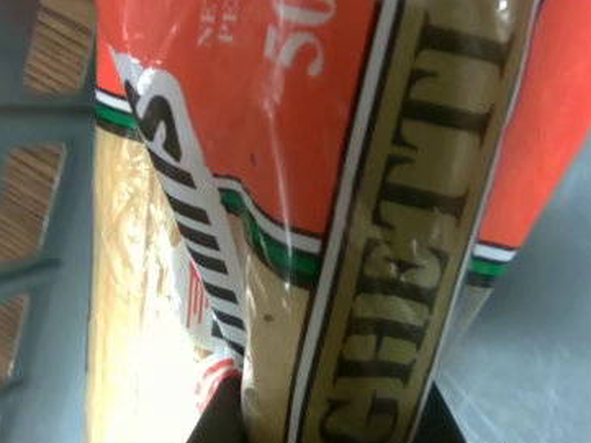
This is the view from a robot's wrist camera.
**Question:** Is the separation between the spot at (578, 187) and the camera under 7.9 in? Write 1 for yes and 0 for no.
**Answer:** 1

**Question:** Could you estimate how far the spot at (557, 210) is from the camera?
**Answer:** 3.8 in.

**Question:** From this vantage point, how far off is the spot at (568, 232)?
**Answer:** 3.8 in.

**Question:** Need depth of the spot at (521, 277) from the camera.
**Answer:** 4.0 in.

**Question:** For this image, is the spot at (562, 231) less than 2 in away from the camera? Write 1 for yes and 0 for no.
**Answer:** 0

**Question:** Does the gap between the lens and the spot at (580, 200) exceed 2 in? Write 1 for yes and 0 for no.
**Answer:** 1

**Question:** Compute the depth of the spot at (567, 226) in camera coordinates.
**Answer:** 3.8 in.

